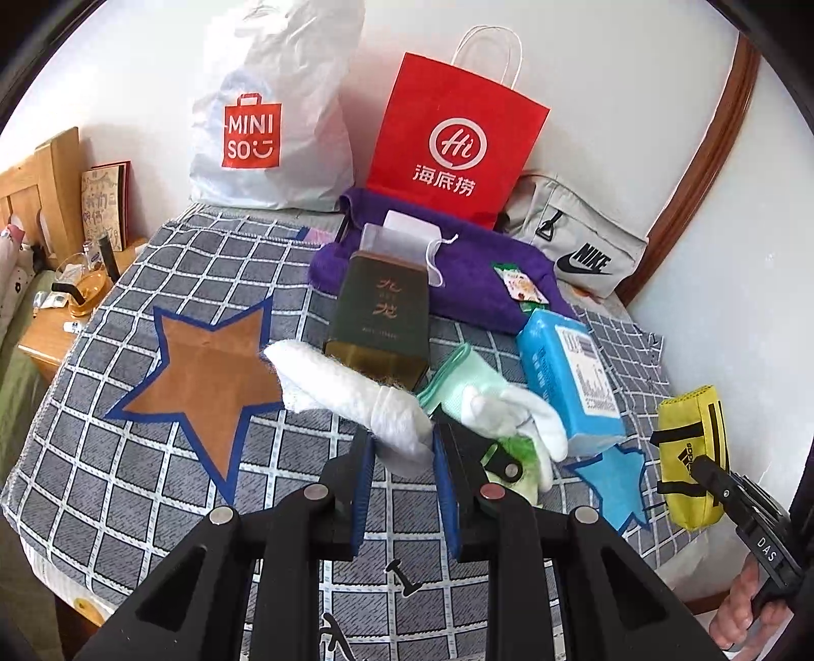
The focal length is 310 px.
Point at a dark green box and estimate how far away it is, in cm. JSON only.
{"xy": [382, 316], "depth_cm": 24.3}
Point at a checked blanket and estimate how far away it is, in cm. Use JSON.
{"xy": [152, 457], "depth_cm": 16.9}
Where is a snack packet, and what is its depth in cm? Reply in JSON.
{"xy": [518, 284], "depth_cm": 44.0}
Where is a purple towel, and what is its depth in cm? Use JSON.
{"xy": [472, 274], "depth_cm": 43.4}
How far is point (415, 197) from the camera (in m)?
0.455
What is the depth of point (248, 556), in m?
0.059
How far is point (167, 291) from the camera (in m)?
0.262
